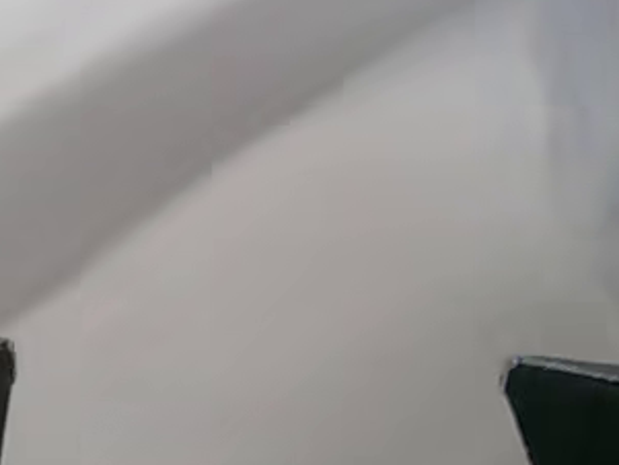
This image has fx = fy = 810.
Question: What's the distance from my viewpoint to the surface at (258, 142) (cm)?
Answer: 20.7

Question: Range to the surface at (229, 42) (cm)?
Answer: 23.6

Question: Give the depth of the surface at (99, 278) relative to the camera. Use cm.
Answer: 19.1

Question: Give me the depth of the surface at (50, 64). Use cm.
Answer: 25.5

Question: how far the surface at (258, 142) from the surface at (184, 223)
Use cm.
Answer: 2.8

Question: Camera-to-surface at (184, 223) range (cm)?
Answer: 19.6

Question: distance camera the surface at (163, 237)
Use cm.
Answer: 19.4

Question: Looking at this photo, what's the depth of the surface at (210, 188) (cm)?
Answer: 20.2

